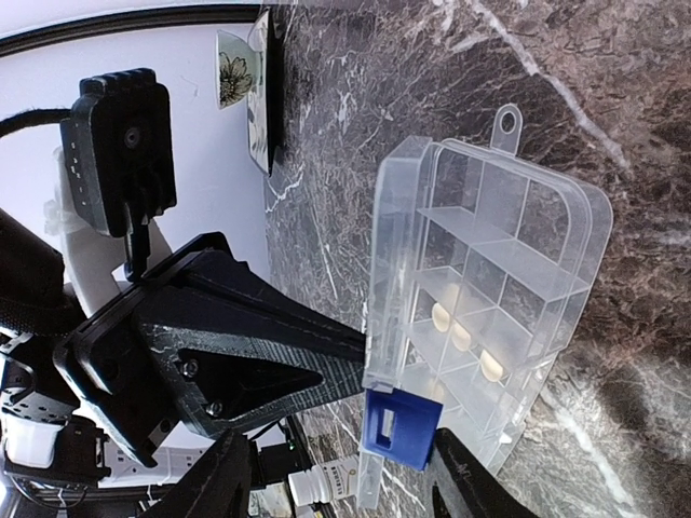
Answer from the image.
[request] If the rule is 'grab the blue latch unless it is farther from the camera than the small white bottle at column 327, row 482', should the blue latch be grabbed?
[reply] Yes.
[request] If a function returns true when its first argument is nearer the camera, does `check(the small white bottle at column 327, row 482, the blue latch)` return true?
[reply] No.
